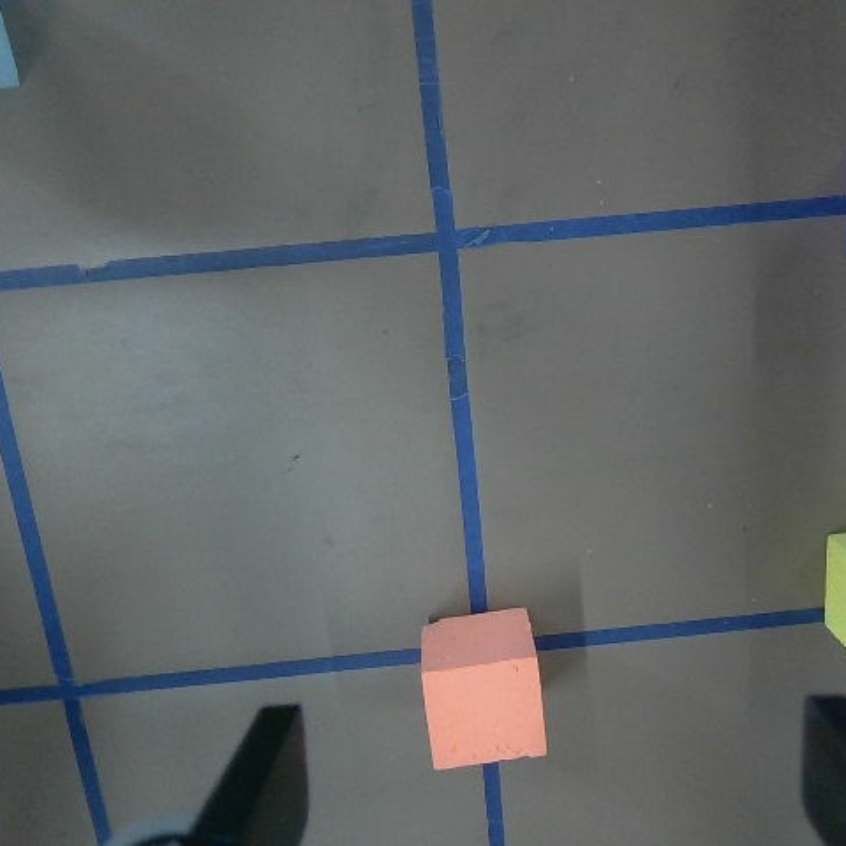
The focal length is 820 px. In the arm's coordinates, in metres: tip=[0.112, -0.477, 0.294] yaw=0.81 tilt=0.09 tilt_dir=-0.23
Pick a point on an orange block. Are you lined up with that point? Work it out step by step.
Orange block: pixel (482, 695)
Going straight down, the gripper lands at: (485, 426)
Gap right in the image ≈ -0.007 m
Gap up in the image ≈ -0.134 m
Image right, in the arm's axes = (cos(yaw), sin(yaw)) = (cos(0.81), sin(0.81)) = (0.689, 0.724)
Image up, in the arm's axes = (-sin(yaw), cos(yaw)) = (-0.724, 0.689)
Move = gap right * image right + gap up * image up = -0.007 * (0.689, 0.724) + (-0.134) * (-0.724, 0.689) = (0.092, -0.097) m
Goal = tip + move = (0.112, -0.477) + (0.092, -0.097) = (0.204, -0.574) m
Length of the move = sqrt(0.092^2 + (-0.097)^2) = 0.134 m
Lined up (within 0.02 m)? 0.134 >= 0.02, so no
